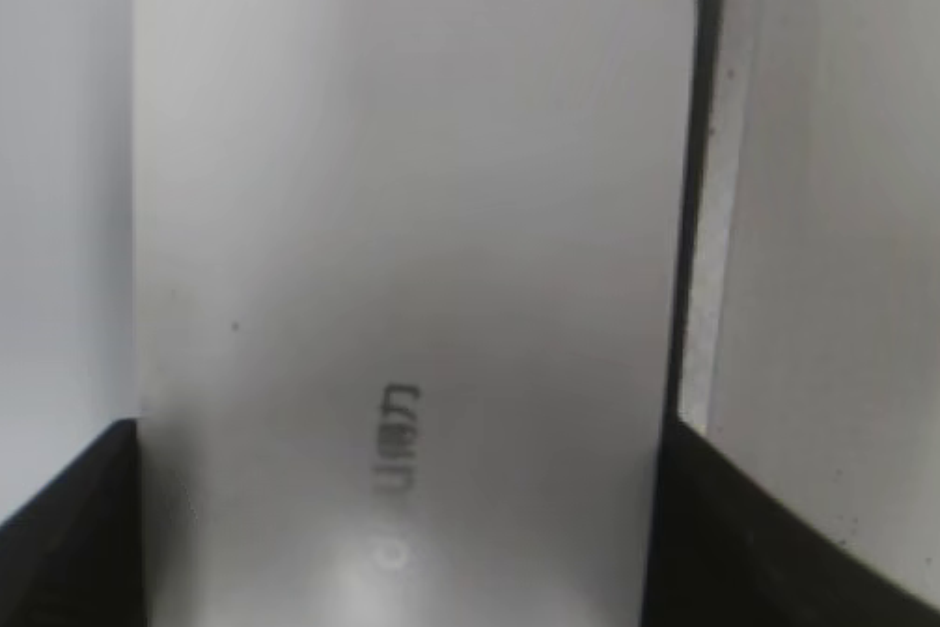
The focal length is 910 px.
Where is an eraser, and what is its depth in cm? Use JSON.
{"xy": [396, 245], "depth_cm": 10.2}
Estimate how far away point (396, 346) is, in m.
0.103
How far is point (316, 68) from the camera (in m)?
0.100
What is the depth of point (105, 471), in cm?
9.9
